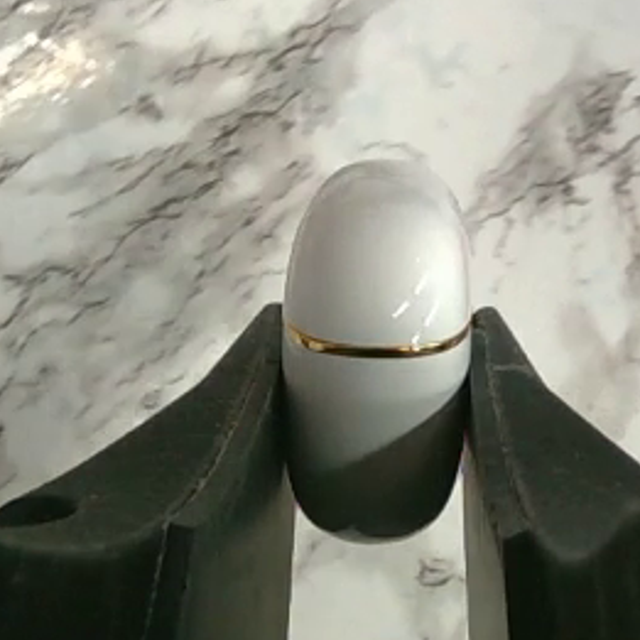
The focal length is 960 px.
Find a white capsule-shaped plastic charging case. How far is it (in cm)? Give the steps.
Position in the image: (378, 312)
Opposite edges: (376, 163), (376, 540)
Size in the image = 540 − 163 = 377 px
Physical size ≈ 4.5 cm
Distance from the camera = focal length × physical size ÷ size in the image = 960 × 4.5 ÷ 377 = 11.5 cm
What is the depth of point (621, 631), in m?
0.043
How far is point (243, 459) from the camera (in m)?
0.089
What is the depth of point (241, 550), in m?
0.088
